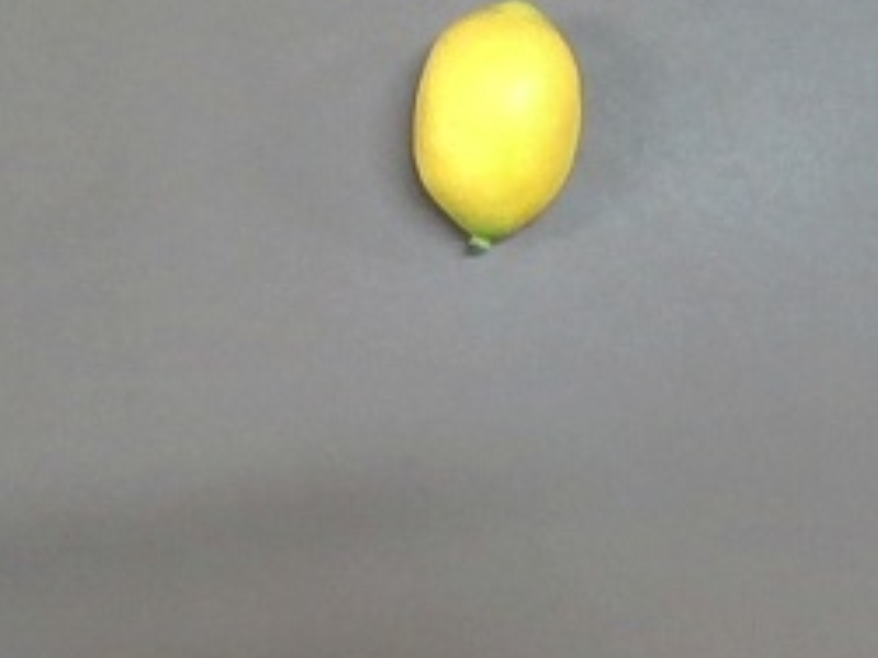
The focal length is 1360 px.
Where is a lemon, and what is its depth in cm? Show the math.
Location: (501, 85)
Edges: (496, 5), (496, 239)
Size in the image = 239 - 5 = 234 px
Actual size ≈ 8.7 cm
Depth = focal length * actual size / size in the image = 1360 * 8.7 / 234 = 50.6 cm
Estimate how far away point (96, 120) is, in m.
0.55
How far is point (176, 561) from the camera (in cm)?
57.7
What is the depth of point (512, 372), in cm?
56.9
